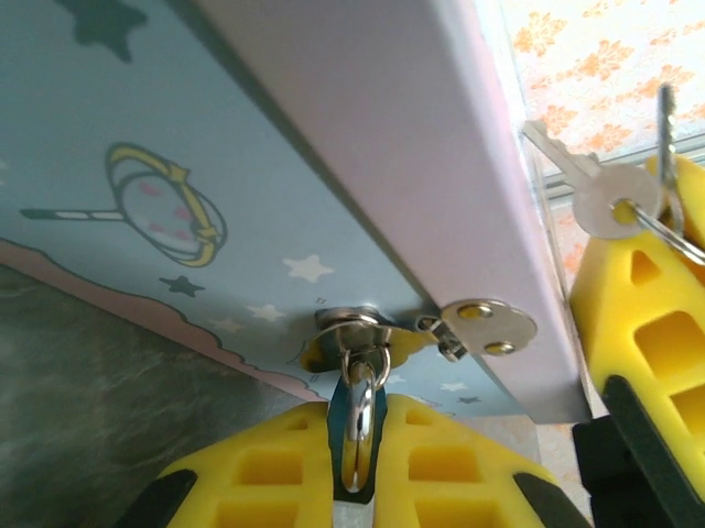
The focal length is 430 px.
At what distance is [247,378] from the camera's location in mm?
109

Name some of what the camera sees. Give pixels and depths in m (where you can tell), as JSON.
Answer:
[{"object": "padlock", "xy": [334, 433], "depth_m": 0.077}, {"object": "key", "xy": [604, 200], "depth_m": 0.080}, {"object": "tin", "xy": [364, 133]}]

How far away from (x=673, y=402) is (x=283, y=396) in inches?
3.50

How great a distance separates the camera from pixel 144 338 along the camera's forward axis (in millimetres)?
86

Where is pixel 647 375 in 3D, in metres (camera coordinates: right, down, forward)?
(0.055, 0.020, 0.079)

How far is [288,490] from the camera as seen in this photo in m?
0.06

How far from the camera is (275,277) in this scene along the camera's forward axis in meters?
0.07

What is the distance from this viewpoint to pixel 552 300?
0.07 meters

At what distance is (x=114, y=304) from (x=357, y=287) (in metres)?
0.04

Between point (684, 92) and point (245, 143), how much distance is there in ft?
2.23

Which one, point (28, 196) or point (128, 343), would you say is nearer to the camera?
point (28, 196)

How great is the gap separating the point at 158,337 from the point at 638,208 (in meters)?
0.10

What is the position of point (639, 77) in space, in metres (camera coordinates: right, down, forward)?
(0.349, -0.224, 0.512)

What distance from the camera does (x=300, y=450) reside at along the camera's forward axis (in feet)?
0.23

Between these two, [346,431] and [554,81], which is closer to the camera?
[346,431]

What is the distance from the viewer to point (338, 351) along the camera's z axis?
83mm

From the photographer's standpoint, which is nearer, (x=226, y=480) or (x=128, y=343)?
(x=226, y=480)

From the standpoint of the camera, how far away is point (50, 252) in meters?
0.07
